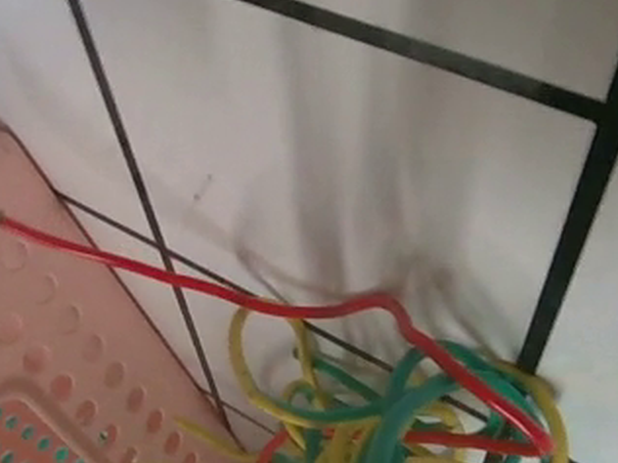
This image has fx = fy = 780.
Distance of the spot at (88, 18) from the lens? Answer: 14.8 centimetres
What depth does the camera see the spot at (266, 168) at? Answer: 15.3 centimetres
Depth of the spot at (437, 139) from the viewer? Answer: 12.0 centimetres
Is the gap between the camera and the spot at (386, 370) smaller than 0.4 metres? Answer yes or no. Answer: Yes
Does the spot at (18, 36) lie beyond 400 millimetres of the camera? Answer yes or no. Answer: No
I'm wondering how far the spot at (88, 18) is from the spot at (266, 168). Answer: 4.6 centimetres
